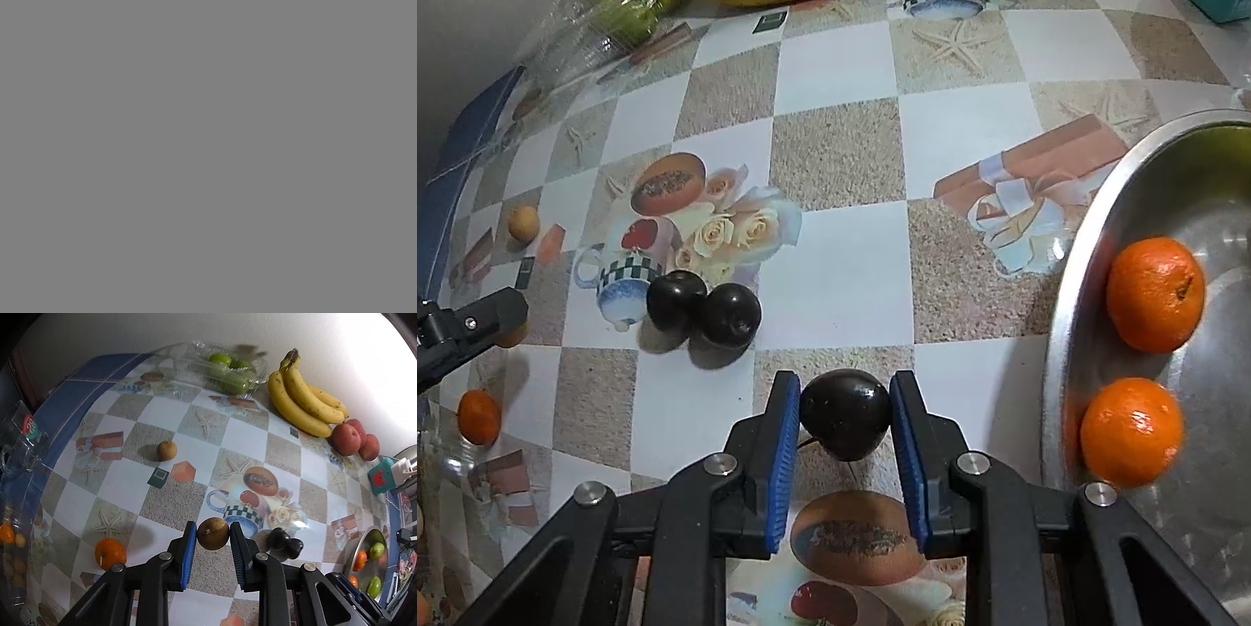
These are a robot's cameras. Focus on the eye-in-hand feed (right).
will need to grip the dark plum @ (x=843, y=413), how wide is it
approximately 1.1 inches
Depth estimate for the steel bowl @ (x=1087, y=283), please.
approximately 4.7 inches
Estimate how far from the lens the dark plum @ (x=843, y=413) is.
approximately 4.5 inches
